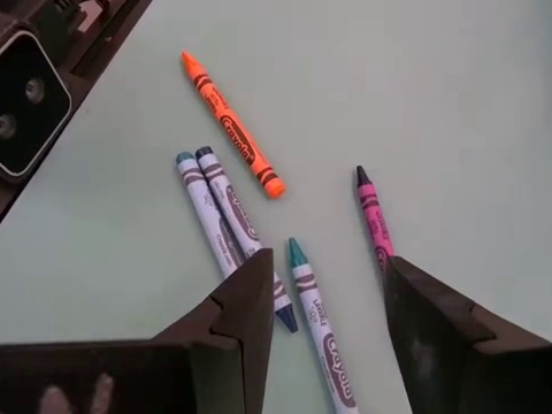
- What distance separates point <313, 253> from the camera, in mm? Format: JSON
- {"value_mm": 174}
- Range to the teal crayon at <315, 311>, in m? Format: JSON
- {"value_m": 0.16}
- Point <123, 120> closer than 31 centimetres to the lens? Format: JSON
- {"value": true}
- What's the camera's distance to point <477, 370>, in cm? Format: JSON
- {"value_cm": 6}
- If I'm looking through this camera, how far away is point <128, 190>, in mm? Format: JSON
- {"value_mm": 169}
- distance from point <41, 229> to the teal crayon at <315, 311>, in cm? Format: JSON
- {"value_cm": 12}
